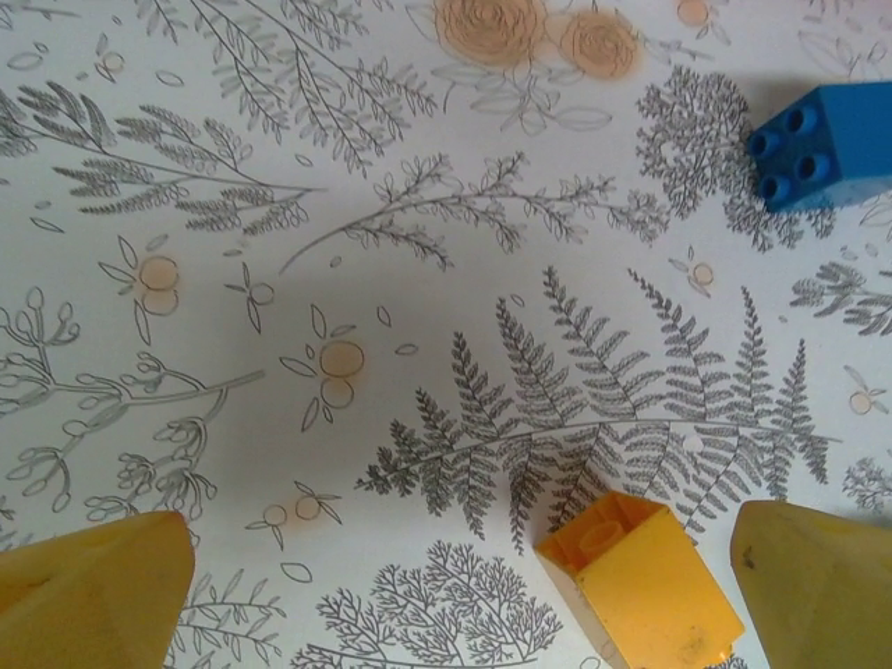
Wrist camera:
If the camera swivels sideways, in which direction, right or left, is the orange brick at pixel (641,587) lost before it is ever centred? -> left
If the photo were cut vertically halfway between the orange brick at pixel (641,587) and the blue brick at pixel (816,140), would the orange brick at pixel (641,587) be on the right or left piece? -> left
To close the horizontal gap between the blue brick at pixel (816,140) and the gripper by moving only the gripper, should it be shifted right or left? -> right
